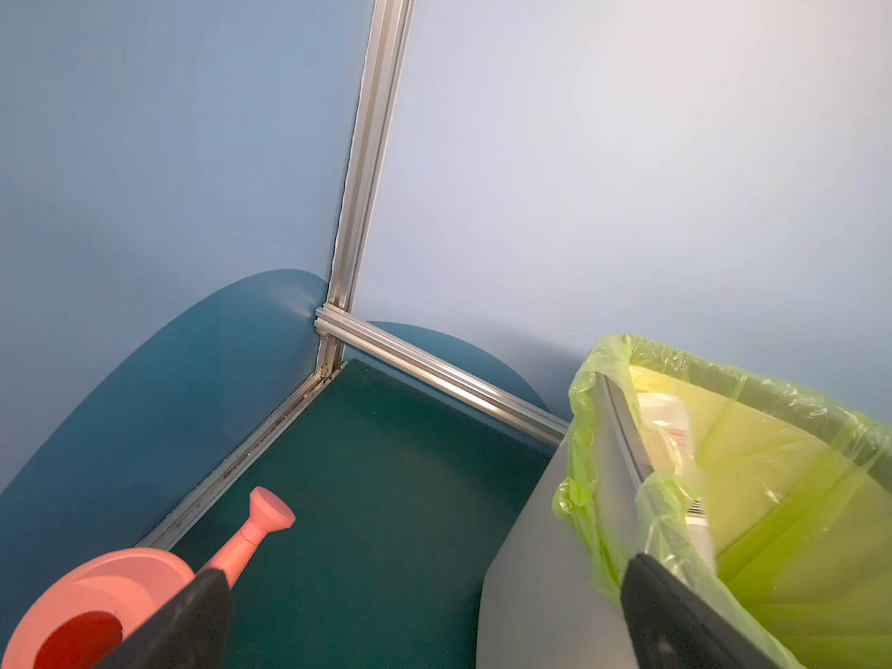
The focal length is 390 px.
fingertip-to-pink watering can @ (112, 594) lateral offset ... left: 18.6 centimetres
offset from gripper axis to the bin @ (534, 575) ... right: 8.9 centimetres / down: 18.1 centimetres
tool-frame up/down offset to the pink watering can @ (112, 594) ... down: 14.0 centimetres
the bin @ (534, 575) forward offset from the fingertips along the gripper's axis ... 13.0 centimetres
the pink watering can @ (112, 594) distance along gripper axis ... 9.3 centimetres
